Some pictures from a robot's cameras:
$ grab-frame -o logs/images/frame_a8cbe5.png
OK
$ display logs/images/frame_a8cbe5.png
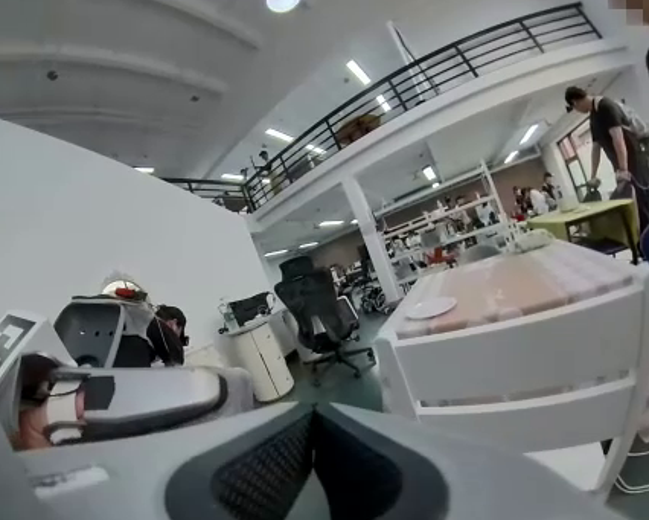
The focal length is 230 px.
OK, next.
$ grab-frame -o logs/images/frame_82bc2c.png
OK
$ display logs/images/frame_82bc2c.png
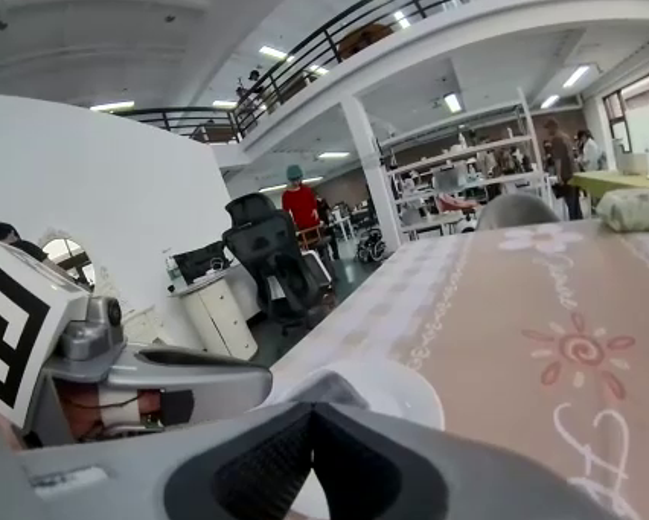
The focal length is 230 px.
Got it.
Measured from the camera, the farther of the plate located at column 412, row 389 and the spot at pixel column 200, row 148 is the spot at pixel column 200, row 148.
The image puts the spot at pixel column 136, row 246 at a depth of 1.56m.
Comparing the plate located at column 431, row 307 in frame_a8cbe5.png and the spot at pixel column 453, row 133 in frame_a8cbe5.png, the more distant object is the spot at pixel column 453, row 133 in frame_a8cbe5.png.
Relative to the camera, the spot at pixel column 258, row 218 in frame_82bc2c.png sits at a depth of 1.27m.
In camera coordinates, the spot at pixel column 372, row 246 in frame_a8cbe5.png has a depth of 3.90m.
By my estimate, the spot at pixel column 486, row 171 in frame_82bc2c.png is 2.59m from the camera.
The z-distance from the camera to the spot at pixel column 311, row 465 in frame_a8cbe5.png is 0.08m.
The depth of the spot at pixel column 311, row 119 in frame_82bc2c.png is 3.26m.
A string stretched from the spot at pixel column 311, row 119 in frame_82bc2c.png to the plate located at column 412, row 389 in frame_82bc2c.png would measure 3.82m.
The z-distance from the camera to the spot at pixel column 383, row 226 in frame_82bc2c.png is 3.28m.
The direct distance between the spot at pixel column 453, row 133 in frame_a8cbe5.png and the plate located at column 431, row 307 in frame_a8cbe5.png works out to 4.03m.
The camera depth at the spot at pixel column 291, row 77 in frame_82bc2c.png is 3.21m.
